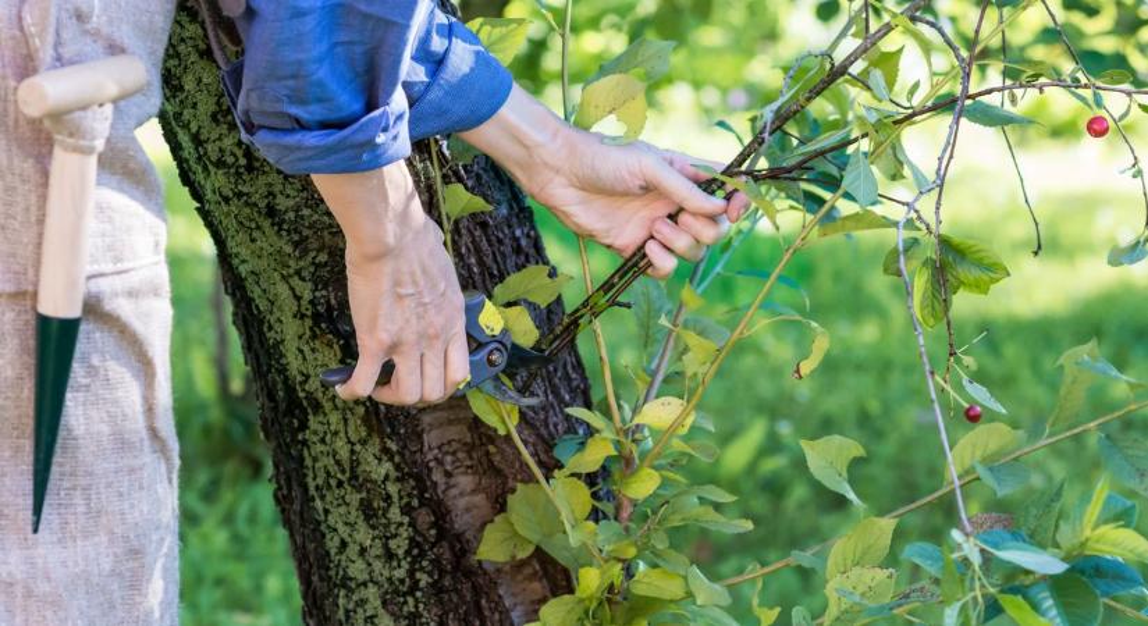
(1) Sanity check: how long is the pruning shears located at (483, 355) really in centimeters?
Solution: It comes to about 19 cm.
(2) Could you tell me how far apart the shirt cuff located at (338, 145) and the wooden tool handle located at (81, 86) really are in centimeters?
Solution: They're about 19 cm apart.
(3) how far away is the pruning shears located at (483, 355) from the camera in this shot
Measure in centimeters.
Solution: Estimated at 177 cm.
